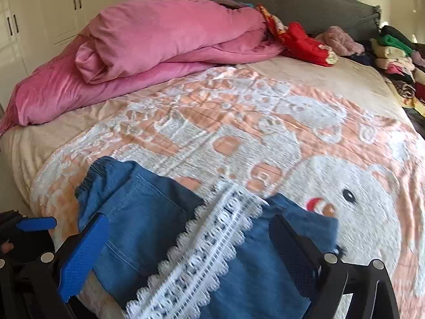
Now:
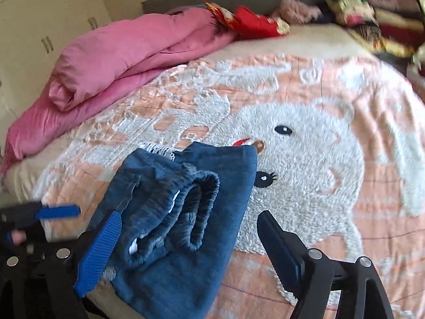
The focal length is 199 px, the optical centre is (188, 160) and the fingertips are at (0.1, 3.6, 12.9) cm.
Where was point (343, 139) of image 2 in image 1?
[390, 219]
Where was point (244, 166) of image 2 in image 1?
[329, 240]
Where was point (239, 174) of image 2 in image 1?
[322, 248]
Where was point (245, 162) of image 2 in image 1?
[330, 236]
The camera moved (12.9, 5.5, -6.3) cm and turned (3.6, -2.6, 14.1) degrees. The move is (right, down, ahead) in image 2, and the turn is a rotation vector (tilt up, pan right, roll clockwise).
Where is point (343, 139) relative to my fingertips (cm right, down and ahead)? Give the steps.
Same point in image 1: (390, 219)
Lens distortion: too large to triangulate
Depth ≈ 22.8 cm
Right of the camera ≈ 23.0 cm
Down from the camera ≈ -3.2 cm
From the fingertips = (right, down, depth) - fingertips = (23.0, -3.2, 22.8) - (0.1, 3.6, 12.9) = (22.9, -6.8, 9.9) cm
Would closing now pinch that exact spot? no
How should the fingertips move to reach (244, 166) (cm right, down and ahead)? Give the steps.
Same point in image 1: (329, 240)
Lens distortion: too large to triangulate
Depth ≈ 23.0 cm
Right of the camera = (x - centre x) * depth / focal length = (244 - 188) * 23.0 / 199 = 6.5 cm
Down from the camera = (y - centre y) * depth / focal length = (166 - 160) * 23.0 / 199 = 0.7 cm
From the fingertips = (right, down, depth) - fingertips = (6.5, 0.7, 23.0) - (0.1, 3.6, 12.9) = (6.4, -2.9, 10.1) cm
Would closing now pinch that exact spot? no
